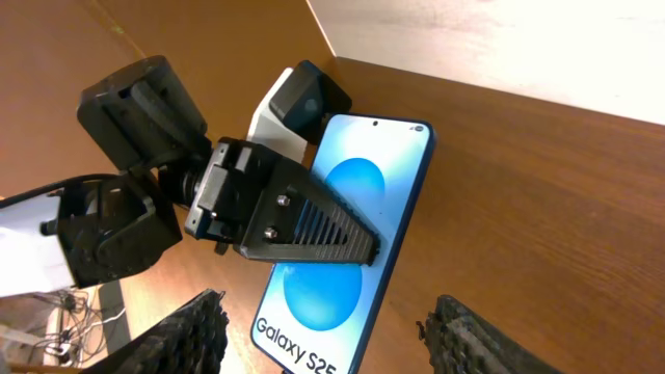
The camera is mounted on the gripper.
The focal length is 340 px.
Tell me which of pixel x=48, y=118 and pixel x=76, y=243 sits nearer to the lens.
Pixel x=76, y=243
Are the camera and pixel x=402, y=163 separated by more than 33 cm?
No
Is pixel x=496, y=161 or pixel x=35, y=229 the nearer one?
Pixel x=35, y=229
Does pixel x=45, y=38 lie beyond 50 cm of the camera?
Yes
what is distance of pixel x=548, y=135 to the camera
~51.3 cm
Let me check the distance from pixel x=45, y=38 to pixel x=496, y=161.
~85.2 cm
